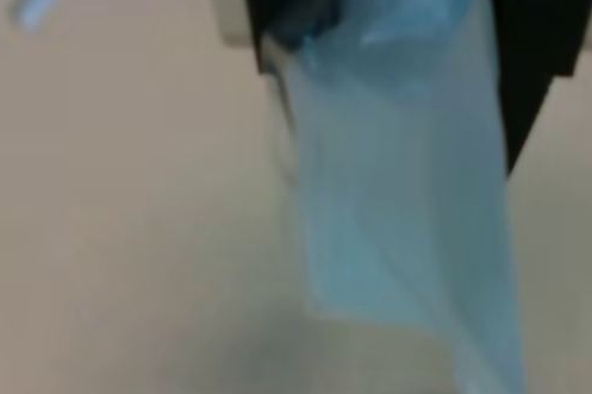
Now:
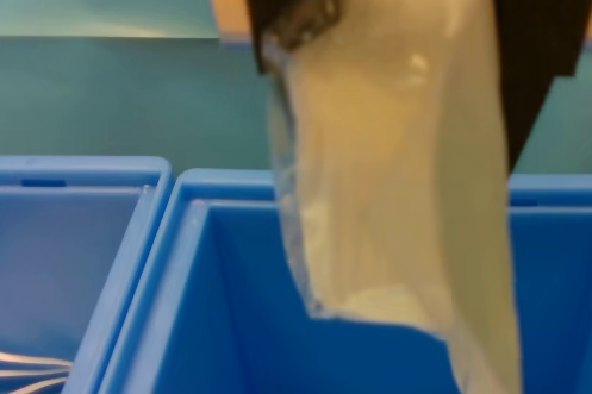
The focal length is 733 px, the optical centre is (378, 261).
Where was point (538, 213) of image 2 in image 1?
out of view
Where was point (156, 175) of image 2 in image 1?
out of view
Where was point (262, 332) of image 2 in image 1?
out of view
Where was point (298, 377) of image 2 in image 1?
out of view
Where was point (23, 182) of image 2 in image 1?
out of view
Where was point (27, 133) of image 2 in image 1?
out of view
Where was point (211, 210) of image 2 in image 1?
out of view
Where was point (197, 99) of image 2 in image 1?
out of view
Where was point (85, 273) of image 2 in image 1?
out of view
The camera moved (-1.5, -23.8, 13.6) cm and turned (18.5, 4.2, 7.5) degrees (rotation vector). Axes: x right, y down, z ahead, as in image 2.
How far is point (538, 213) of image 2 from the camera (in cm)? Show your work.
In image 1: out of view, so can't triangulate
Depth by eye ≈ 22.3 cm
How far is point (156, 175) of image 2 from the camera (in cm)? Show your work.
In image 1: out of view, so can't triangulate
Depth by eye ≈ 22.5 cm
